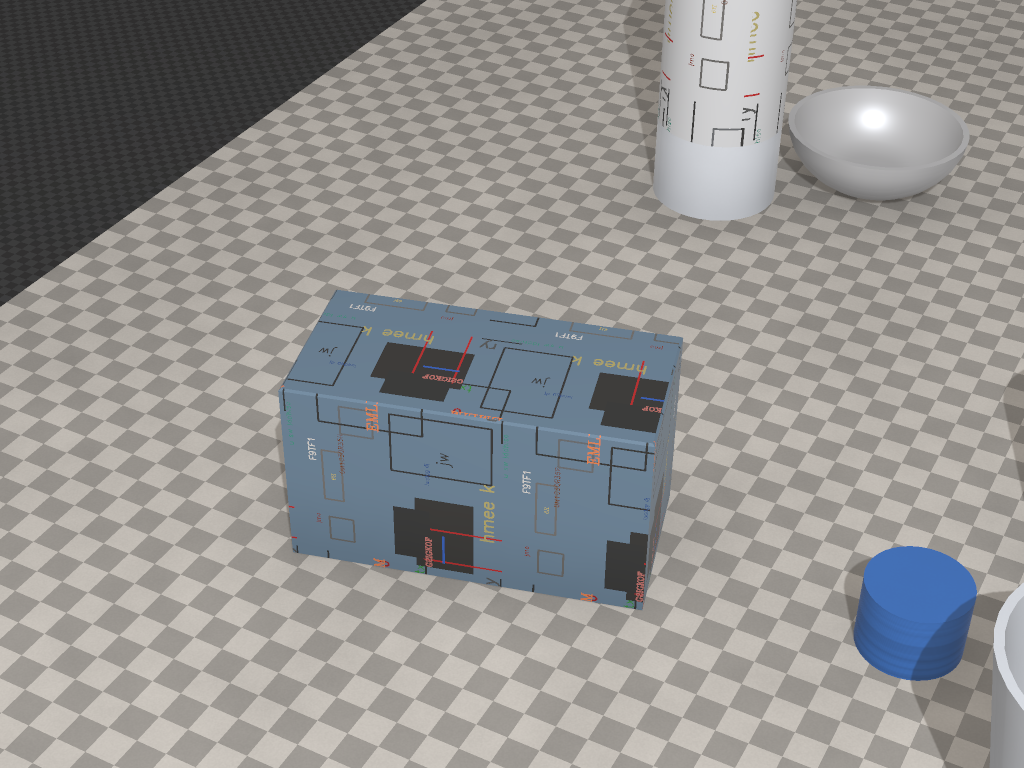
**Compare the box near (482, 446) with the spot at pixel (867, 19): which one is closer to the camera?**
Should be the box near (482, 446).

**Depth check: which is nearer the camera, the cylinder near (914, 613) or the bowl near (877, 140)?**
That would be the cylinder.

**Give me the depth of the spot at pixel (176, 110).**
I'd estimate 221.3 cm.

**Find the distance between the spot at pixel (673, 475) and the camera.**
Around 66.1 cm.

